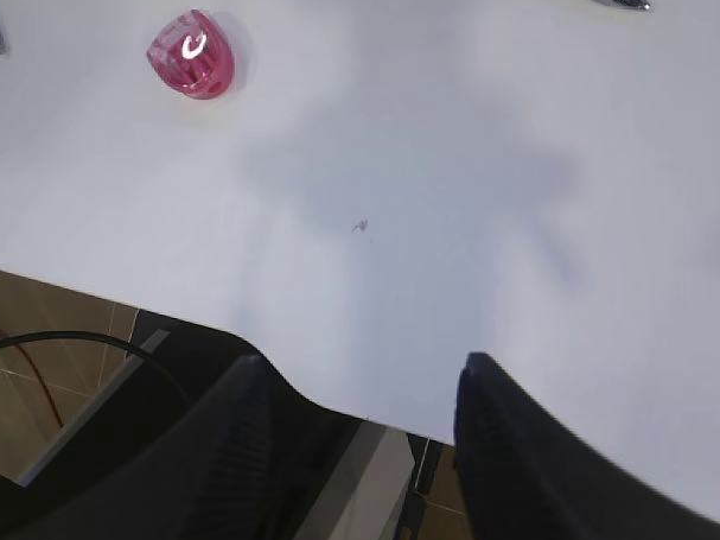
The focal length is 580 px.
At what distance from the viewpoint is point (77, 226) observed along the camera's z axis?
0.329 meters

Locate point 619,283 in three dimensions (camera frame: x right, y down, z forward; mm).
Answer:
(123, 6, 278)

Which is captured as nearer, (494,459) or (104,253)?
(494,459)

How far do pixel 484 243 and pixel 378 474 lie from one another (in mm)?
616

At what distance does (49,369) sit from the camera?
1190 millimetres

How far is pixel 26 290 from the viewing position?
1194 millimetres

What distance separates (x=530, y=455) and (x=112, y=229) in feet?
0.971

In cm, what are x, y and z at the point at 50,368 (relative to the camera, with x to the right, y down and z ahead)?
(-62.1, 19.7, 118.9)

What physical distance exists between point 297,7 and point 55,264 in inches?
7.69

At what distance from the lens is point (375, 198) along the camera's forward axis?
11.70 inches

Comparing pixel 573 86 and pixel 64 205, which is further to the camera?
pixel 64 205

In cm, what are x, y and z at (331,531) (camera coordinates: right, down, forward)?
(-3.4, 31.0, 71.0)

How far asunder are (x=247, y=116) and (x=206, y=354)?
1.911ft

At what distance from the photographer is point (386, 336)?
0.301 meters

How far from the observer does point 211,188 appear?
31.3cm

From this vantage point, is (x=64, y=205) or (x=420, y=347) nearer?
(x=420, y=347)

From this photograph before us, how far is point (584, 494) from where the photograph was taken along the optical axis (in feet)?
0.237

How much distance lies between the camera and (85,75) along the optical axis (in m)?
0.323

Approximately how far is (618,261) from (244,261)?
0.188 meters

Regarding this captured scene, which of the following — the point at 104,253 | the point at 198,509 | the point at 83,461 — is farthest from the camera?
the point at 83,461

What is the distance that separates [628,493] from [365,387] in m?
0.236

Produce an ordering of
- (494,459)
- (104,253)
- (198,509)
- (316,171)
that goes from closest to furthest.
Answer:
(198,509) < (494,459) < (316,171) < (104,253)

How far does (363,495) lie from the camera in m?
0.786
